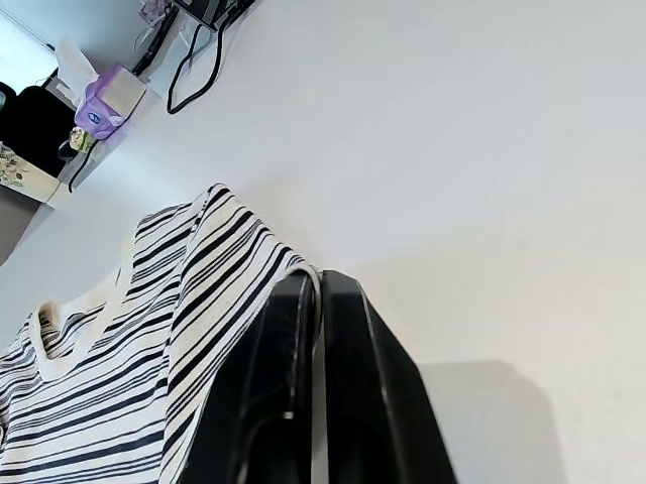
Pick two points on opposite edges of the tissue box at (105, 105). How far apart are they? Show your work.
Physical size ≈ 14.2 cm
Opposite edges: (86, 129), (131, 73)
Size in pixels = √((131 − 86)² + (129 − 73)²) = 72 px
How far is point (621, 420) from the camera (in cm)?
6.2
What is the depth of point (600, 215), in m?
0.08
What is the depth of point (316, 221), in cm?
14.2
